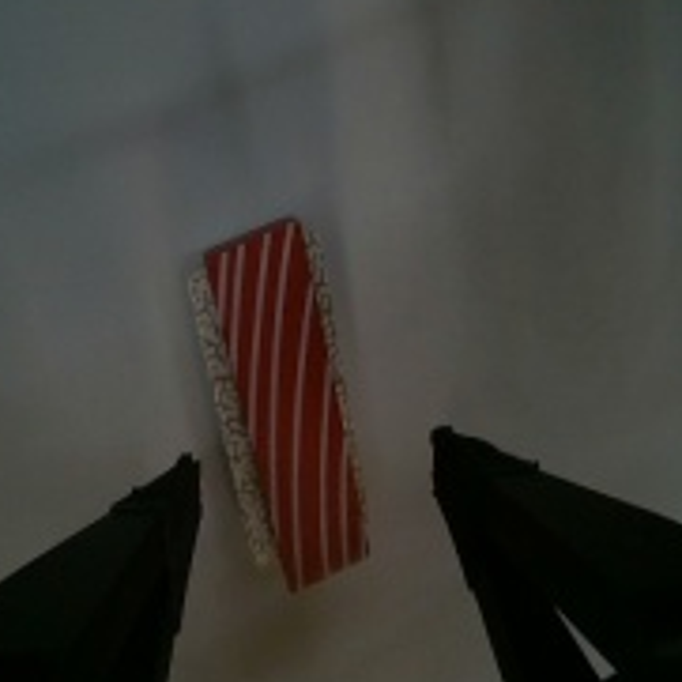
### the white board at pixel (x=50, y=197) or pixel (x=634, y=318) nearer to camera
The white board at pixel (x=50, y=197).

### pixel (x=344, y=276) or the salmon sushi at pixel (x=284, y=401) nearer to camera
The salmon sushi at pixel (x=284, y=401).

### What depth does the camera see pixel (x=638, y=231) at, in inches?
Roughly 8.2 inches.

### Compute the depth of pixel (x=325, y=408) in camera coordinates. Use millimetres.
Roughly 158 millimetres.

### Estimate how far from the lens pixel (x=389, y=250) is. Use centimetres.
Roughly 18.5 centimetres.

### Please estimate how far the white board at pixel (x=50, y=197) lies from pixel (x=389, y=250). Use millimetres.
Roughly 99 millimetres.

